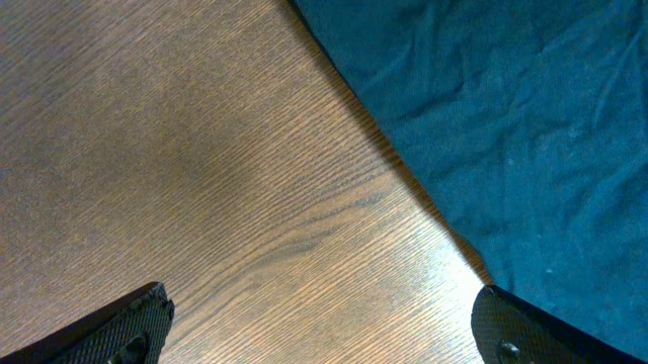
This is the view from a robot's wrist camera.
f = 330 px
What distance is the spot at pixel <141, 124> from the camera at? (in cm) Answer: 20.9 cm
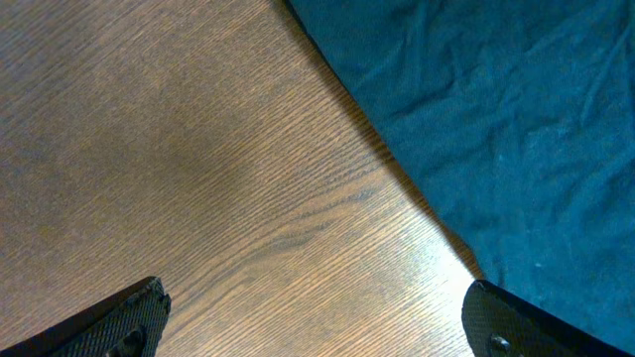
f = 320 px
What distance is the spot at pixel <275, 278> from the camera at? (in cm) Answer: 21.3 cm
